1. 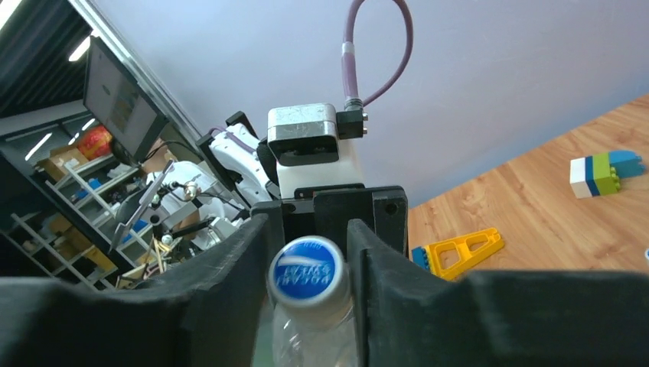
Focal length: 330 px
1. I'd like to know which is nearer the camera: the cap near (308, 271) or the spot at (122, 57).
cap near (308, 271)
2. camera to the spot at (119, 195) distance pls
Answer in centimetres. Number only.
409.1
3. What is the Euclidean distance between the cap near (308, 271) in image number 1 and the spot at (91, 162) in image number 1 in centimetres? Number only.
467.4
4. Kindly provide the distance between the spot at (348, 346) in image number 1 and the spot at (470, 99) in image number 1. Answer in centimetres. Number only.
67.8
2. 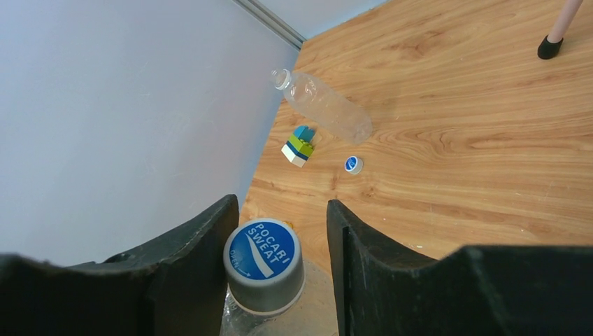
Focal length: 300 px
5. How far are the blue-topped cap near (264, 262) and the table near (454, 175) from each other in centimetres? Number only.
36.2
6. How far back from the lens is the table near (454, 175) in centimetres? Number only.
39.1
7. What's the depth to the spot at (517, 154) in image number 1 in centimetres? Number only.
71.2
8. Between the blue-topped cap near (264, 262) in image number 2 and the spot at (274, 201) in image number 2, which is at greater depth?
spot at (274, 201) in image number 2
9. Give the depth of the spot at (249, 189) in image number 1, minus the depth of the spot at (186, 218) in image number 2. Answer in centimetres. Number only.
-20.1
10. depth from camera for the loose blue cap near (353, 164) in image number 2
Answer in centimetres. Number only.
52.5
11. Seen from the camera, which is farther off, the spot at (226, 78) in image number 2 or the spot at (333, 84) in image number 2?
spot at (226, 78) in image number 2
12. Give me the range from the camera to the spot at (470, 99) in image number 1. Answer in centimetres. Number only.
68.7
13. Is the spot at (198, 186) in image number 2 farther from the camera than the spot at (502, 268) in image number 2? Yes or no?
yes
